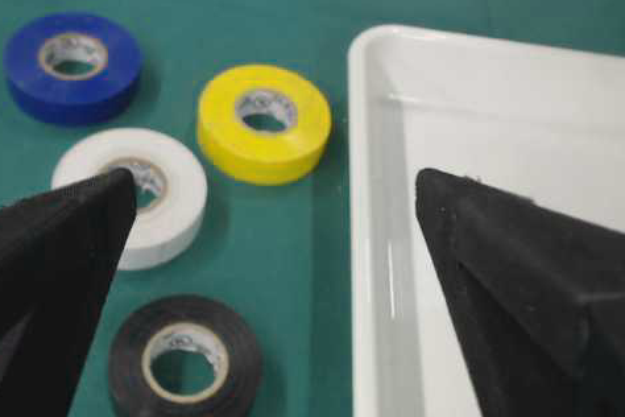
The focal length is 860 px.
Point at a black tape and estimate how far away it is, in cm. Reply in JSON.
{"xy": [147, 413], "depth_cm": 34.4}
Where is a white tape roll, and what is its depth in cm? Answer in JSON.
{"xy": [168, 170], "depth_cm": 42.8}
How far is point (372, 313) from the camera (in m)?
0.368
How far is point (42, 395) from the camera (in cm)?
11.9
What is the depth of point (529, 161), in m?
0.497
